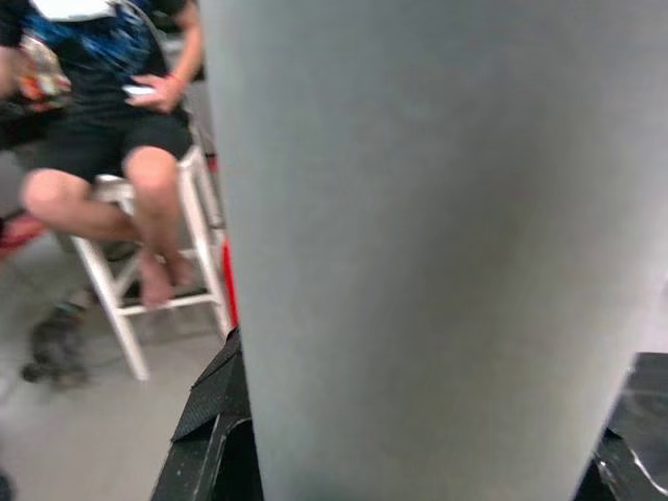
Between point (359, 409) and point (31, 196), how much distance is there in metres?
1.133

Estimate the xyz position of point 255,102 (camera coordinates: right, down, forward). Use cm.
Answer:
(-1.0, -1.8, 5.4)

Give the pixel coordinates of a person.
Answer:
(114,114)

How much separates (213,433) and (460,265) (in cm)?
4.3

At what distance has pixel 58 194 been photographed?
3.149ft

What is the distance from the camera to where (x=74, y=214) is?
980mm

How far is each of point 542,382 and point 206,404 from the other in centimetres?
5.0

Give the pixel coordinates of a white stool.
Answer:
(196, 208)

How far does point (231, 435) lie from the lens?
63 mm

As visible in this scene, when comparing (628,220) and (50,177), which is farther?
(50,177)

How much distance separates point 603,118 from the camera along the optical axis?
0.163 feet

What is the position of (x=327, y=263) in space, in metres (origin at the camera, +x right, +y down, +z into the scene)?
(-0.001, 0.002, 0.055)

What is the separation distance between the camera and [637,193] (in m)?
0.052

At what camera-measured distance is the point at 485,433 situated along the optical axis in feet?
0.195

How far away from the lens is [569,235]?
0.172 feet

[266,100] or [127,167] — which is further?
[127,167]

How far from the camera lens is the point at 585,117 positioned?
49 millimetres
